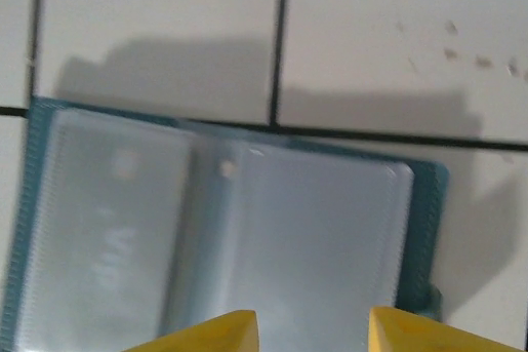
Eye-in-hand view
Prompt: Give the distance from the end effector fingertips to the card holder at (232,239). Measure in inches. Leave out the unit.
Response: 2.7

